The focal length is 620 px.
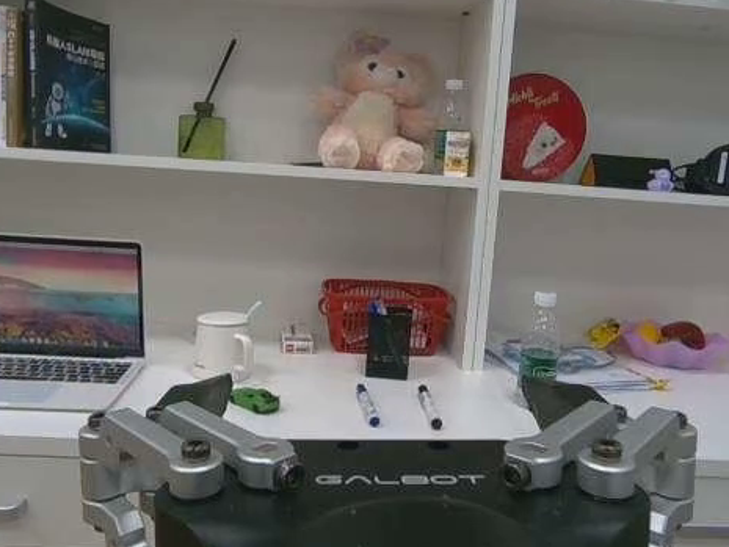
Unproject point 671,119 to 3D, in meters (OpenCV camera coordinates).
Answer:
(0.655, -0.328, 1.305)

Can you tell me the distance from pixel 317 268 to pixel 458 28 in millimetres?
572

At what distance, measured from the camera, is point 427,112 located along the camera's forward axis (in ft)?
3.827

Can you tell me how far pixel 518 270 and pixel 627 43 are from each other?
52.6 centimetres

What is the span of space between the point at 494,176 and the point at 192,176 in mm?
557

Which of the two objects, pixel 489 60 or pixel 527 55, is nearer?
pixel 489 60

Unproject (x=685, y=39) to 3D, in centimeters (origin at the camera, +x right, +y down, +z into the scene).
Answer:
(67.1, -48.8, 126.9)

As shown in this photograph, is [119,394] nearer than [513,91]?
Yes

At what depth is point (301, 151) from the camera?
1252mm

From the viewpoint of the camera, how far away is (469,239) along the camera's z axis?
3.637 feet

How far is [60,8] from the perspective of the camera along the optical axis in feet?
3.458

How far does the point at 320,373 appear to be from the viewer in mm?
1032

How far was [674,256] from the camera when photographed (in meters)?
1.365

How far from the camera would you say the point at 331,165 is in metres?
1.066

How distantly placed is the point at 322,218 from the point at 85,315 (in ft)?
1.665

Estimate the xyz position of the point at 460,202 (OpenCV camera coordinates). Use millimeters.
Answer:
(184, -137, 1185)

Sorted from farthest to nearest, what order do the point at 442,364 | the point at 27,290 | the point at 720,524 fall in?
the point at 442,364 > the point at 27,290 > the point at 720,524

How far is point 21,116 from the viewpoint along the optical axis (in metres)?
1.018

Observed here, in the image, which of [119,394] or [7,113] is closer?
[119,394]

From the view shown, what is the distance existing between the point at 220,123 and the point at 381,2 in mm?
386

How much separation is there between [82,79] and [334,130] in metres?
0.489

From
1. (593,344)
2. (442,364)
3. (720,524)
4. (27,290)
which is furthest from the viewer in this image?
(593,344)

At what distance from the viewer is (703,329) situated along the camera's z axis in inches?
55.05
